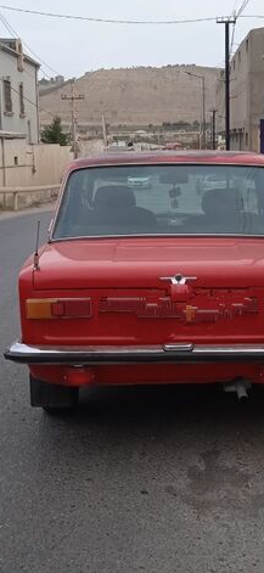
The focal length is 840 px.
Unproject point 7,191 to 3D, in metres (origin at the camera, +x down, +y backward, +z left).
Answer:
(-3.23, -28.82, 4.22)

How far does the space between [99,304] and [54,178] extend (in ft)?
129

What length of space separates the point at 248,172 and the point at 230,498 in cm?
240

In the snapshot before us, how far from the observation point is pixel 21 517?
3.83 metres

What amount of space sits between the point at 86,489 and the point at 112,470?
273 millimetres

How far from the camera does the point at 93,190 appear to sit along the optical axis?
18.4 feet

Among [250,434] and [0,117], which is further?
[0,117]

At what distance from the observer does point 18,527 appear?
147 inches

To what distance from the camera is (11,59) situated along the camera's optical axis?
142 feet

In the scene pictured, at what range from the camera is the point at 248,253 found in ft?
15.3

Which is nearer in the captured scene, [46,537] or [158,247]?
[46,537]

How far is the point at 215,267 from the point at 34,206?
3004 centimetres

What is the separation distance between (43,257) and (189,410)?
1408 mm

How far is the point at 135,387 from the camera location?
580cm

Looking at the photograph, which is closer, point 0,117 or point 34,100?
point 0,117

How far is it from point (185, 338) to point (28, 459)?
1.11 metres

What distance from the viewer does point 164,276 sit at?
4.27 m

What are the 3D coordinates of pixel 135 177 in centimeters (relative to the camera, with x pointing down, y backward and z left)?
(-73, -561, -2)

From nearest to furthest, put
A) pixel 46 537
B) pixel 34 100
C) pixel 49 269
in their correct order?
pixel 46 537 < pixel 49 269 < pixel 34 100

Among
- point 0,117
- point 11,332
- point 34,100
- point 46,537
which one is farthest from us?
point 34,100

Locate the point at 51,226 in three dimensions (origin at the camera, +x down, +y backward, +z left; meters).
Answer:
(-0.39, -5.49, 0.52)

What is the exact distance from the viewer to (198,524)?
373 centimetres

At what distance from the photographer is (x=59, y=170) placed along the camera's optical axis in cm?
4453
